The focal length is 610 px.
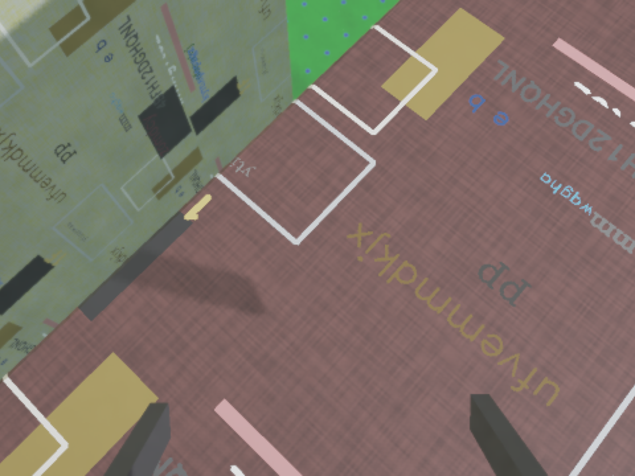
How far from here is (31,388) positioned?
196 millimetres

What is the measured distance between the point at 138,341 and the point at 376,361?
0.079m

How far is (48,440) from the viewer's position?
0.191 m

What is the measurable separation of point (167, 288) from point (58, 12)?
34.0 centimetres

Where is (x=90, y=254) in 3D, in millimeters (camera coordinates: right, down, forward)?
(-272, 20, 728)

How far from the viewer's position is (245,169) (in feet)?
0.728

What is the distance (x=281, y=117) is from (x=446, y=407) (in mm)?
119

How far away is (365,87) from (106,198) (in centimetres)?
50.8

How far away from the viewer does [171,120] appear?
0.671 meters

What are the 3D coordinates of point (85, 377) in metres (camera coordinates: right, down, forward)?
(-0.075, 0.045, 0.197)

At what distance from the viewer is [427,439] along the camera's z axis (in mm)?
191

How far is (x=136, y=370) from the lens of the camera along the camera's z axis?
0.650 feet

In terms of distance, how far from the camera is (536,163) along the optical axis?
22.2 centimetres

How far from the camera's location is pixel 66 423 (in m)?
0.193

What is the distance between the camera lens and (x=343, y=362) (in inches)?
7.83

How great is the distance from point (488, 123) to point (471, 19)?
47 mm

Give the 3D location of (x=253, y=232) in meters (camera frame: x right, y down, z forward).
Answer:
(-0.023, -0.002, 0.214)
